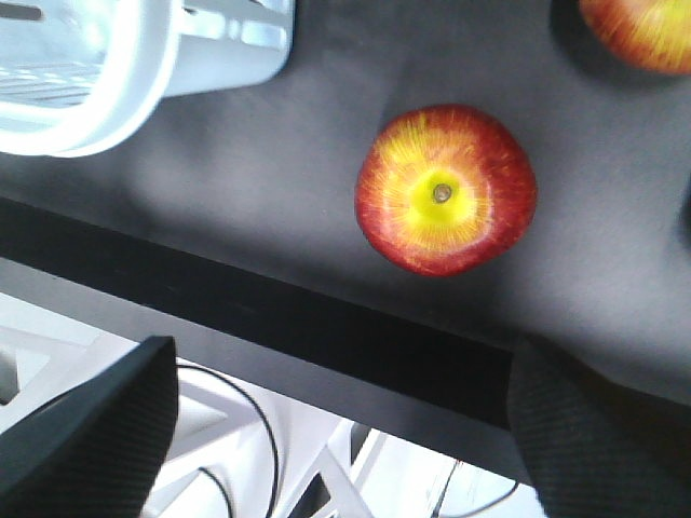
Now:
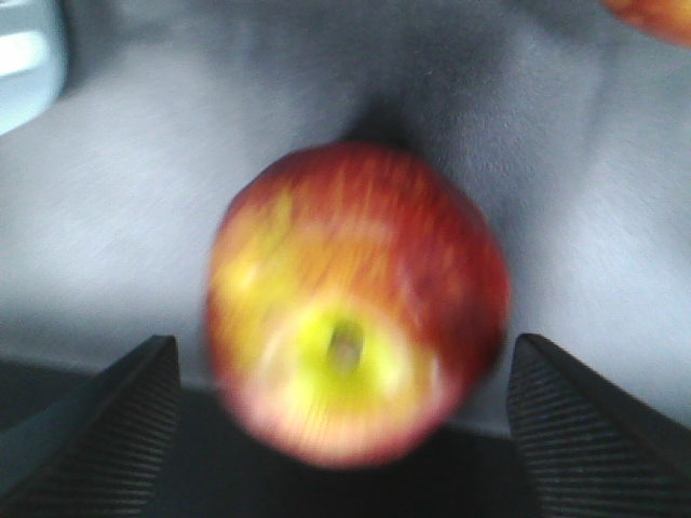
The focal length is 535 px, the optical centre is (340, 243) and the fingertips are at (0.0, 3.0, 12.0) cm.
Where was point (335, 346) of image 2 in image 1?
[436, 193]
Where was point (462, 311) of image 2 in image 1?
[508, 185]
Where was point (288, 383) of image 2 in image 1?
[408, 209]
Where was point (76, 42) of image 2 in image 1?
[295, 42]
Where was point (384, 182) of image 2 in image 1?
[476, 116]
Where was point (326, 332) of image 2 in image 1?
[433, 185]
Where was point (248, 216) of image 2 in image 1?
[400, 125]
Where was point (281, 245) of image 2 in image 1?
[416, 136]
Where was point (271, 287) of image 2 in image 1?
[409, 154]
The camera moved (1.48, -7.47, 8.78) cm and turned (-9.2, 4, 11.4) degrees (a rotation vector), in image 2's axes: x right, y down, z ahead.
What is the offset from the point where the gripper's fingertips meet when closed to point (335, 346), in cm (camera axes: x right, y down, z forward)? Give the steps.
Match in image 1: (436, 193)
Lens distortion: small
Corrected for the turn = (436, 193) rotated by (9.2, -4, -11.4) degrees = (380, 91)
Parallax in y = 91 - 346 = -255 px
Pixels from centre = 91 - 243 = -152 px
Depth = (focal length * move down - pixels from centre * move ahead) / parallax = (535 * (-7.47) - (-152) * 8.78) / (-255) = (-3996.45 - (-1334.56)) / (-255) = -2661.89 / (-255) = 10.4 cm
Right of the camera = (x - centre x) * depth / focal length = (335 - 340) * 10.4 / 535 = -0.1 cm
Down from the camera = (y - centre y) * depth / focal length = (346 - 243) * 10.4 / 535 = 2.0 cm
Offset = (right, down, depth) - fingertips = (-0.1, 2.0, 10.4) - (0.0, 3.0, 12.0) = (-0.1, -1.0, -1.6) cm
Is that point where the fingertips would close? maybe
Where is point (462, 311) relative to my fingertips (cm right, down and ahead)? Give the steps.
Match in image 1: (508, 185)
Lens distortion: small
Corrected for the turn = (508, 185) rotated by (9.2, -4, -11.4) degrees = (450, 69)
Parallax in y = 69 - 311 = -242 px
Pixels from centre = 69 - 243 = -174 px
Depth = (focal length * move down - pixels from centre * move ahead) / parallax = (535 * (-7.47) - (-174) * 8.78) / (-242) = (-3996.45 - (-1527.72)) / (-242) = -2468.73 / (-242) = 10.2 cm
Right of the camera = (x - centre x) * depth / focal length = (462 - 340) * 10.2 / 535 = 2.3 cm
Down from the camera = (y - centre y) * depth / focal length = (311 - 243) * 10.2 / 535 = 1.3 cm
Offset = (right, down, depth) - fingertips = (2.3, 1.3, 10.2) - (0.0, 3.0, 12.0) = (2.3, -1.7, -1.8) cm
Is that point where the fingertips would close? no
